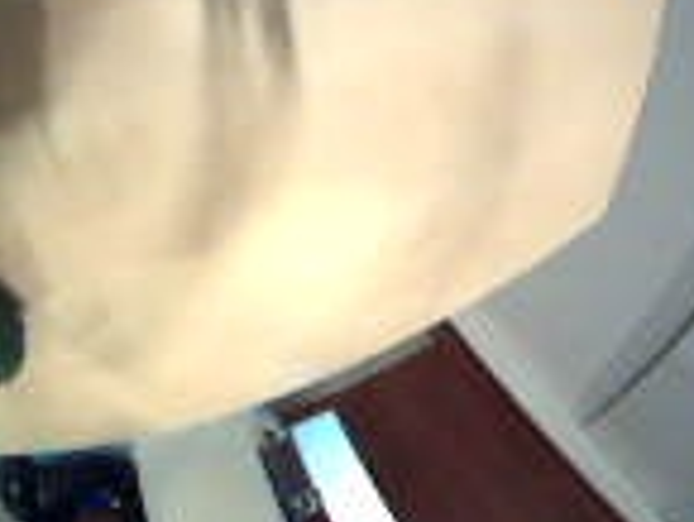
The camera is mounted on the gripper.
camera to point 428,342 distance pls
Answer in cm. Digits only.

175.0

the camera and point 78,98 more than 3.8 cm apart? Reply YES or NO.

YES

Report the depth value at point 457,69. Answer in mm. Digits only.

110

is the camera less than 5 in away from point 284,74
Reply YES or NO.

YES

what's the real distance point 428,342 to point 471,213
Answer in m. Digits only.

1.662

